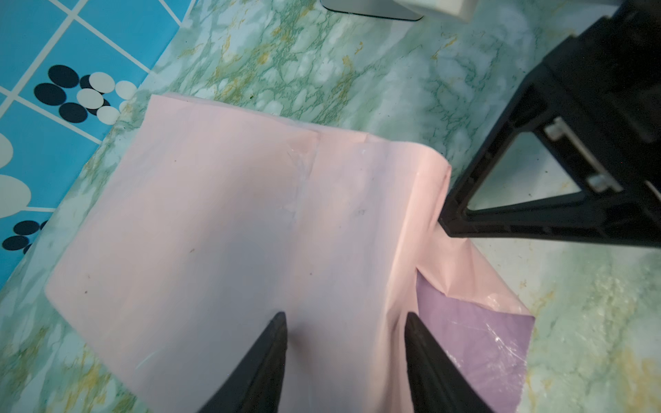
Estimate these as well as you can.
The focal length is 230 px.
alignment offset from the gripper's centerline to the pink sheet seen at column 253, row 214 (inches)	left by 1.7, up by 1.1
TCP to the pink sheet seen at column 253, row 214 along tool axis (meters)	0.034
